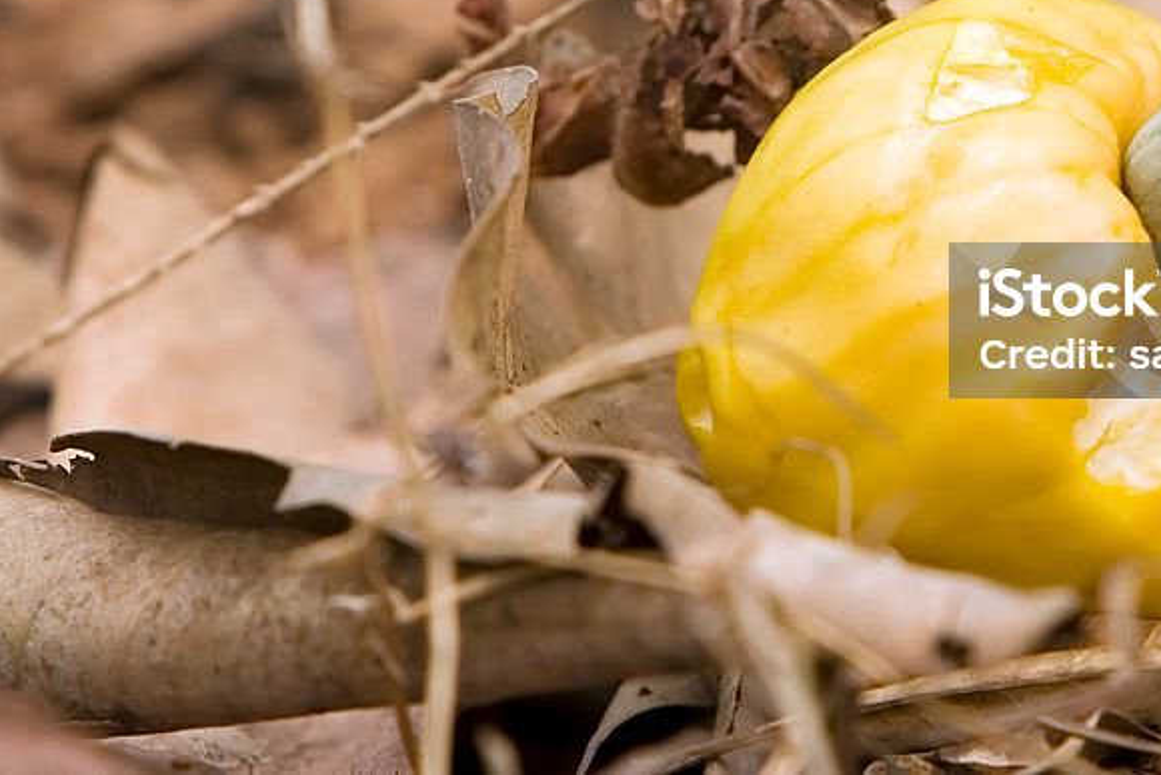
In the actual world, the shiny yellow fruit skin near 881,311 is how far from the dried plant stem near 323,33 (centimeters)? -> 5 cm.
